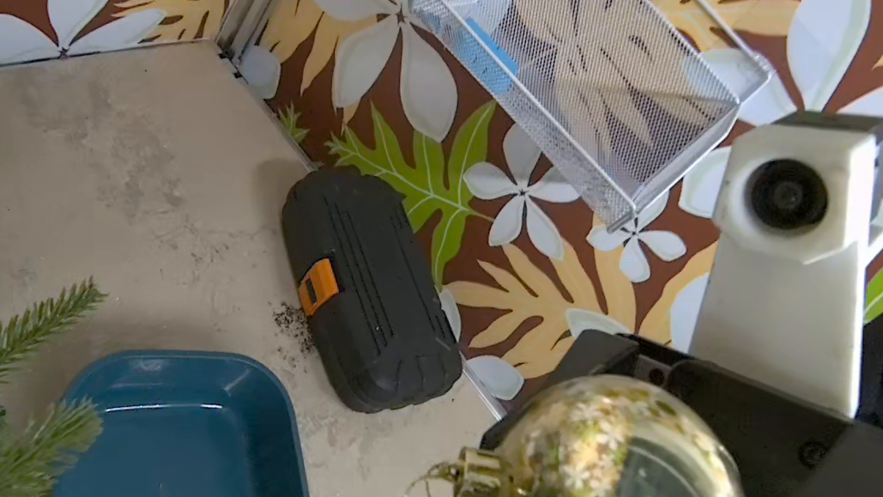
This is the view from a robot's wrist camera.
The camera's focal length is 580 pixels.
Q1. how long the black case in real life
(A) 118 mm
(B) 534 mm
(C) 1135 mm
(D) 251 mm
A1. (D) 251 mm

Q2. What depth would a depth sensor at the camera report for the gold ornament?
(A) 115 mm
(B) 64 mm
A2. (A) 115 mm

Q3. What distance is the dark blue tray from the camera at?
(A) 451 mm
(B) 113 mm
(C) 225 mm
(D) 902 mm
A3. (A) 451 mm

